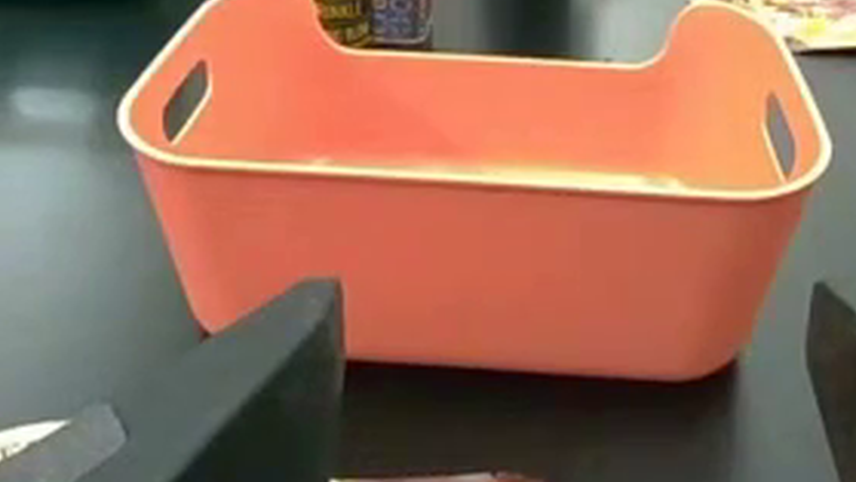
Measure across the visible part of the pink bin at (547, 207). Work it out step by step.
Physical size: about 17.3 cm
Opposite edges: (139, 160), (804, 198)
Size in pixels = sqrt((804 - 139)^2 + (198 - 160)^2) = 666 px
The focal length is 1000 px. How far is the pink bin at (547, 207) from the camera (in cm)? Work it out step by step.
Distance from the camera = focal length * physical size / size in pixels = 1000 * 17.3 / 666 = 26.0 cm
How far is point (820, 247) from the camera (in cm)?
37.4
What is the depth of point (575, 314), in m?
0.28
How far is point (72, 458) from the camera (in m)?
0.07
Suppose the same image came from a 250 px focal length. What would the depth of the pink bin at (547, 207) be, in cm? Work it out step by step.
Distance from the camera = focal length * physical size / size in pixels = 250 * 17.3 / 666 = 6.5 cm
